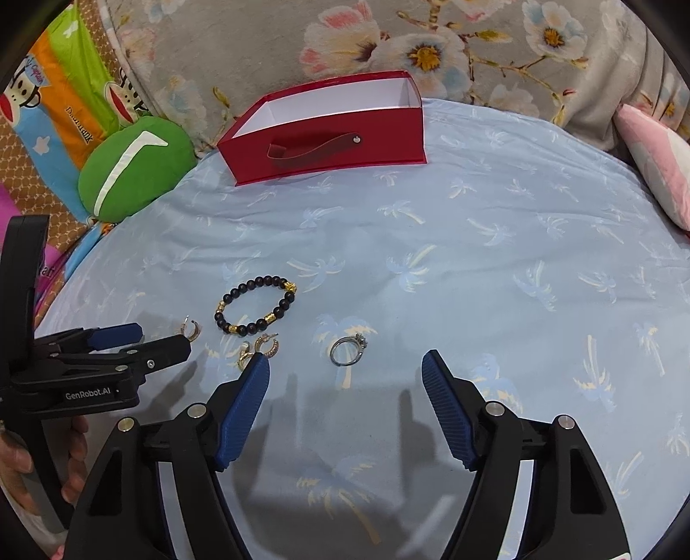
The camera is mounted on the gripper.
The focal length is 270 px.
The straight-line distance between the green cushion near x=134, y=172 and the surface at x=531, y=268 is 81 centimetres.
The distance from the surface at x=155, y=243 to the surface at x=402, y=353 is 40 centimetres.
The camera sees the green cushion near x=134, y=172 at a depth of 48 centimetres.
Of the surface at x=318, y=176 and the surface at x=531, y=268, the one in front from the camera's view is the surface at x=531, y=268.
